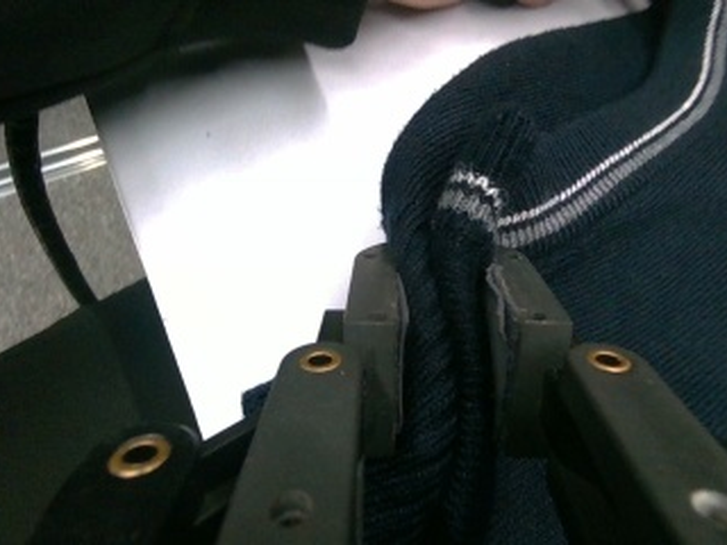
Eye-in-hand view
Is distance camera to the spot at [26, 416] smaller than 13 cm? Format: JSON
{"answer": false}
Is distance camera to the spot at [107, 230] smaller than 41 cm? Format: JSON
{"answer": false}
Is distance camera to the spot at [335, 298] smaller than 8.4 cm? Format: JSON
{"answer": false}
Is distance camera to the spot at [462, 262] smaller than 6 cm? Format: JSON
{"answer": false}
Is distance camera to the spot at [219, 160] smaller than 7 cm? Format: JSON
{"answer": false}
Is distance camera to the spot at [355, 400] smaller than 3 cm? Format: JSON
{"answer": false}
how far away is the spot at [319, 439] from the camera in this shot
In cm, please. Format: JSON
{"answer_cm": 5.8}
